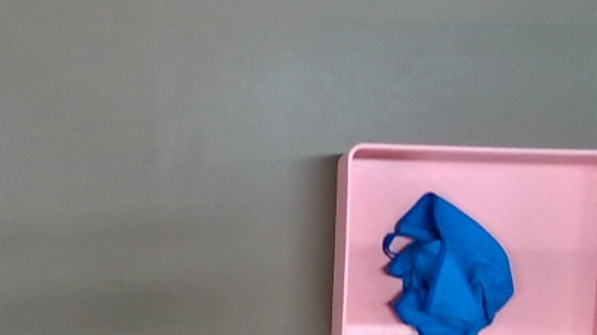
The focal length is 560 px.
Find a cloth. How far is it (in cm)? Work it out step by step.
Position in the image: (453, 271)
Opposite edges: (396, 227), (489, 321)
Size in pixels = sqrt((489 - 396)^2 + (321 - 227)^2) = 132 px
Actual size: about 14.2 cm
Depth = focal length * actual size / size in pixels = 560 * 14.2 / 132 = 60.2 cm
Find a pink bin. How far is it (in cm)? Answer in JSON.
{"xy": [584, 222], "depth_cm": 63.0}
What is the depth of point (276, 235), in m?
0.640
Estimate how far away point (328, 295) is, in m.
0.645
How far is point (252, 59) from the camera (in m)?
0.625
